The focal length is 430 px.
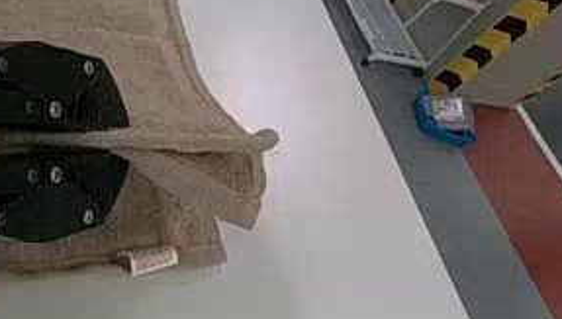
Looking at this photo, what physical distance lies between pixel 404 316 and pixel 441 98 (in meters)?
1.89

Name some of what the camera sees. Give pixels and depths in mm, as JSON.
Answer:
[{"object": "small white label", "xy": [149, 261], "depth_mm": 256}, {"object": "towel", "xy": [96, 2], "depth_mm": 342}]

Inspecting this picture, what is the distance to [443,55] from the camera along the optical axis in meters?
2.17

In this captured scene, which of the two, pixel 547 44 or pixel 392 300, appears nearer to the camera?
pixel 392 300

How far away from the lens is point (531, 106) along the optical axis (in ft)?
9.57

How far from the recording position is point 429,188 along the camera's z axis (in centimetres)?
182.8

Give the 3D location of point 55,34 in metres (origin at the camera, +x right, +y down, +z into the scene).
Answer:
(-0.168, -0.093, 0.307)

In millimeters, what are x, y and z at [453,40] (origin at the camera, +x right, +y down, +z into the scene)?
(856, -596, 2100)

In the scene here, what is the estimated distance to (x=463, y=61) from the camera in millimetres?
2103

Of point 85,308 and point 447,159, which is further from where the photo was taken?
point 447,159

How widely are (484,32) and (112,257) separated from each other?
6.995ft

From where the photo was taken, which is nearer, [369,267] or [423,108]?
[369,267]

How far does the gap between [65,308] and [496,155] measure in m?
2.42

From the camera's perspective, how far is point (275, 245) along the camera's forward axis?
1.040 ft

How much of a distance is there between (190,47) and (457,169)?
1.89 meters

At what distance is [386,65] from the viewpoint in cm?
219.5

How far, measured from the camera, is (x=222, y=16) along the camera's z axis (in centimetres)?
43.2

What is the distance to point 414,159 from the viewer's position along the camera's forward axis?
188.2 centimetres
